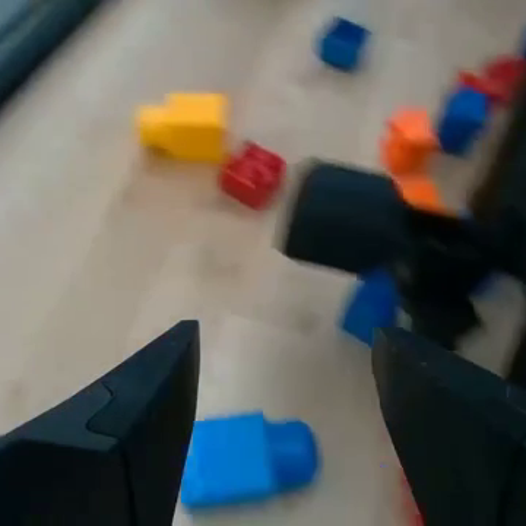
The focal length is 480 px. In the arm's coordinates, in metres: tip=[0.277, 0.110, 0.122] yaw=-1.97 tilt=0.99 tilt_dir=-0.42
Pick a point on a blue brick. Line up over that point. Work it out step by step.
Blue brick: at (247, 456)
Spot straight below the gripper: (261, 465)
Offset right in the picture ≈ -0.006 m
Offset up in the picture ≈ 0.003 m
Picture right, in the arm's axes = (cos(yaw), sin(yaw)) = (cos(-1.97), sin(-1.97)) = (-0.389, -0.921)
Picture up, in the arm's axes = (-sin(yaw), cos(yaw)) = (0.921, -0.389)
Move = offset right × picture right + offset up × picture up = -0.006 × (-0.389, -0.921) + 0.003 × (0.921, -0.389) = (0.005, 0.004) m
Goal = tip + move = (0.277, 0.110) + (0.005, 0.004) = (0.282, 0.114) m
Length of the move = √(0.005² + 0.004²) = 0.006 m
Lined up before moving (within 0.02 m)? 0.006 < 0.02, so yes
